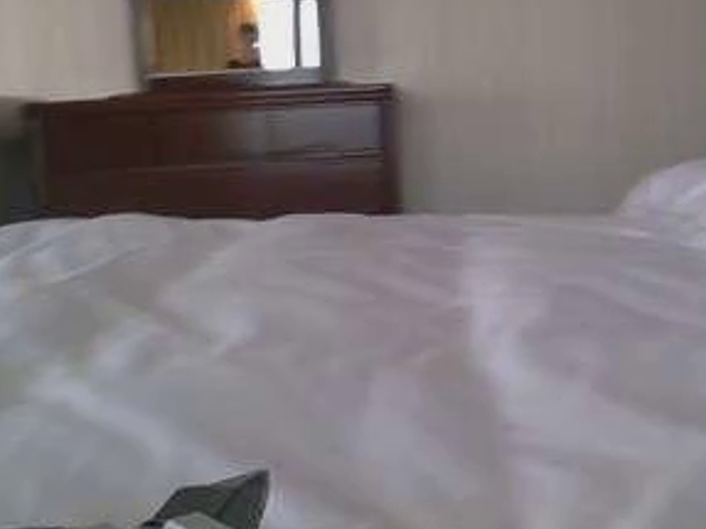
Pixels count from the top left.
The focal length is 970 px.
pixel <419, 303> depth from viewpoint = 79.3 cm
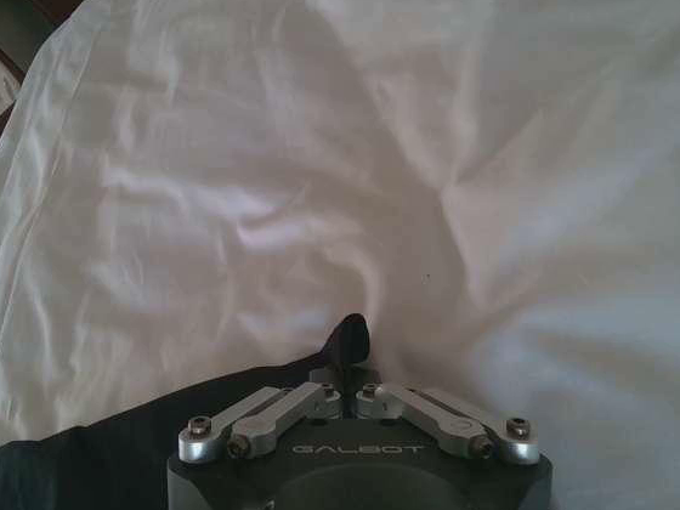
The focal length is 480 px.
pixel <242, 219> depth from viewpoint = 34.4 cm
